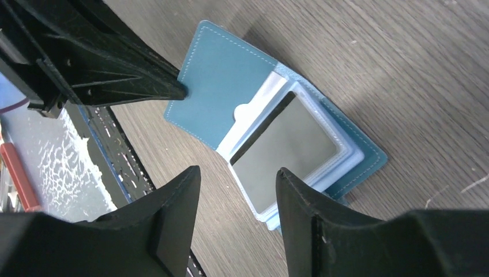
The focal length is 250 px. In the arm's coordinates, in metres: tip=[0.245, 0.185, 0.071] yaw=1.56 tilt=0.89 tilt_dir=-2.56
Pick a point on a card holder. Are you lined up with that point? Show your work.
Card holder: pixel (219, 86)
Spot straight below the gripper: (274, 155)
Gap right in the image: about -0.041 m
Gap up in the image: about 0.052 m
Image right, in the arm's axes = (cos(yaw), sin(yaw)) = (cos(1.56), sin(1.56)) = (0.011, 1.000)
Image up, in the arm's axes = (-sin(yaw), cos(yaw)) = (-1.000, 0.011)
Move = gap right * image right + gap up * image up = -0.041 * (0.011, 1.000) + 0.052 * (-1.000, 0.011) = (-0.052, -0.040) m
Target = tip + move = (0.245, 0.185) + (-0.052, -0.040) = (0.193, 0.145) m
Length of the move = sqrt((-0.052)^2 + (-0.040)^2) = 0.066 m
Lined up (within 0.02 m)? 0.066 >= 0.02, so no
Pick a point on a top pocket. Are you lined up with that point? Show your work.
Top pocket: pixel (256, 112)
Spot straight below the gripper: (274, 155)
Gap right in the image: about -0.016 m
Gap up in the image: about 0.032 m
Image right, in the arm's axes = (cos(yaw), sin(yaw)) = (cos(1.56), sin(1.56)) = (0.011, 1.000)
Image up, in the arm's axes = (-sin(yaw), cos(yaw)) = (-1.000, 0.011)
Move = gap right * image right + gap up * image up = -0.016 * (0.011, 1.000) + 0.032 * (-1.000, 0.011) = (-0.032, -0.016) m
Target = tip + move = (0.245, 0.185) + (-0.032, -0.016) = (0.213, 0.169) m
Length of the move = sqrt((-0.032)^2 + (-0.016)^2) = 0.036 m
Lined up (within 0.02 m)? 0.036 >= 0.02, so no
